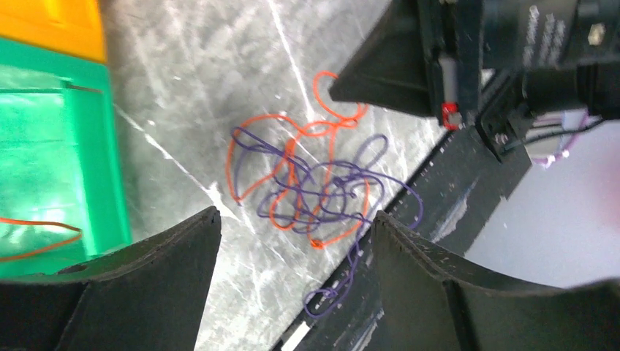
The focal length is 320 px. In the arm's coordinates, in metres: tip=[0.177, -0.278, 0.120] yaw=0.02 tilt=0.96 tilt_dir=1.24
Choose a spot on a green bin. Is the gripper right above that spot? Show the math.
Green bin: at (51, 146)
Going straight down, the gripper lands at: (239, 197)
Error right in the picture ≈ -0.118 m
Error up in the picture ≈ 0.034 m
Picture right, in the arm's axes = (cos(yaw), sin(yaw)) = (cos(0.02), sin(0.02)) = (1.000, 0.020)
Picture up, in the arm's axes = (-sin(yaw), cos(yaw)) = (-0.020, 1.000)
Move = error right × picture right + error up × picture up = -0.118 × (1.000, 0.020) + 0.034 × (-0.020, 1.000) = (-0.119, 0.032) m
Target = tip + move = (0.177, -0.278) + (-0.119, 0.032) = (0.058, -0.246) m
Distance to move = √((-0.119)² + 0.032²) = 0.123 m
Lined up (within 0.02 m)? 0.123 ≥ 0.02, so no
